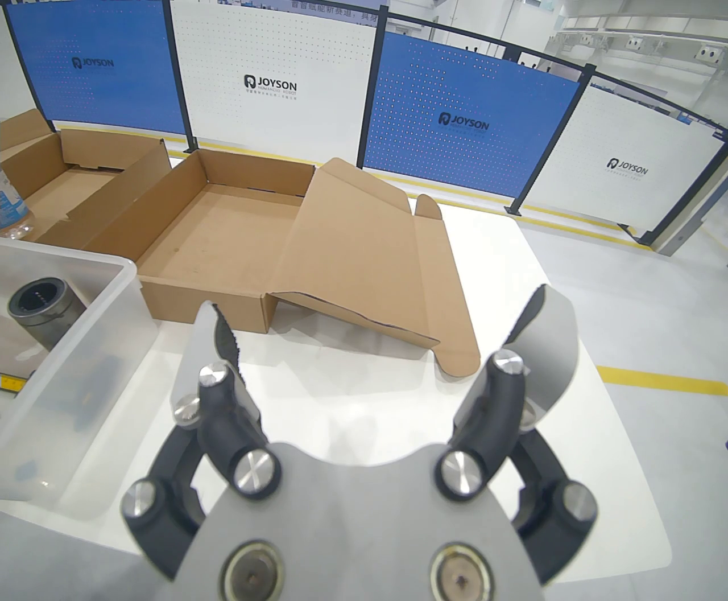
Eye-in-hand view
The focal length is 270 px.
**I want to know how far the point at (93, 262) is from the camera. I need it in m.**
Close to 0.235 m.

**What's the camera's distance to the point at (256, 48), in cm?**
It's 181.9 cm away.

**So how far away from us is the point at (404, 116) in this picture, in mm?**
2052 mm or so.

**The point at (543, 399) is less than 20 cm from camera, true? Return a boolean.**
true

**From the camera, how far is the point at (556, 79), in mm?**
It's roughly 1742 mm from the lens.

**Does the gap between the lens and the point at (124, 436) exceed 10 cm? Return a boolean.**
true

